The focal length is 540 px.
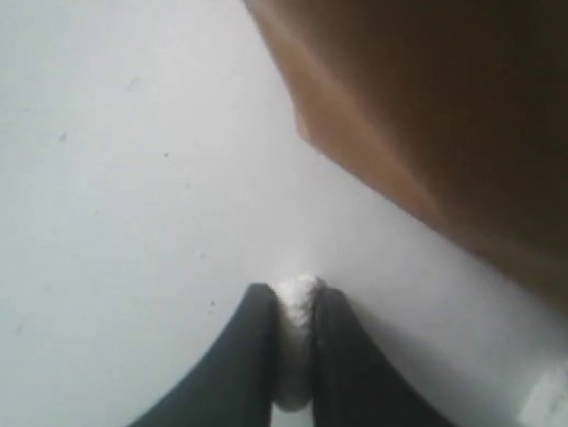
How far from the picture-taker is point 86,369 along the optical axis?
5.22 inches

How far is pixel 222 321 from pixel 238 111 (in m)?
0.049

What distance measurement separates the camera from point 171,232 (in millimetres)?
128

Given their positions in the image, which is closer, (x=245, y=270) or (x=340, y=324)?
(x=340, y=324)

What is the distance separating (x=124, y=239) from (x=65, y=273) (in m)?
0.017

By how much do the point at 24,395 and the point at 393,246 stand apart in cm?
9.5

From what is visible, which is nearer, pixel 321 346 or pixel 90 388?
pixel 321 346

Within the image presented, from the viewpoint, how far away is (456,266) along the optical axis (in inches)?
4.64

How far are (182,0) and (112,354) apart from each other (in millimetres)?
85

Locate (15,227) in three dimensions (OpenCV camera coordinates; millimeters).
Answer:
(-65, 3, 134)

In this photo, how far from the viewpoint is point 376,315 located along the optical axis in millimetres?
121

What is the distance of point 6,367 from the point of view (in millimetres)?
136

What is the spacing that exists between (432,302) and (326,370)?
4.2 cm

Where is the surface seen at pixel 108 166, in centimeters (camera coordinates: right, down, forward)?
(-4.2, -1.1, 13.0)

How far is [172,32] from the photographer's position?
0.414ft

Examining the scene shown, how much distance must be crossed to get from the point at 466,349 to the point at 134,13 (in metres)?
0.108

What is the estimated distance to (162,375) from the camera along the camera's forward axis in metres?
0.130

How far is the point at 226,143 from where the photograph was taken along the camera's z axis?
0.125 m

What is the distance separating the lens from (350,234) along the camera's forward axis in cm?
12.1

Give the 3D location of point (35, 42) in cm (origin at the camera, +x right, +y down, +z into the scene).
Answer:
(-6.0, -4.2, 13.2)

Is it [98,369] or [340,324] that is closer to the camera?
[340,324]
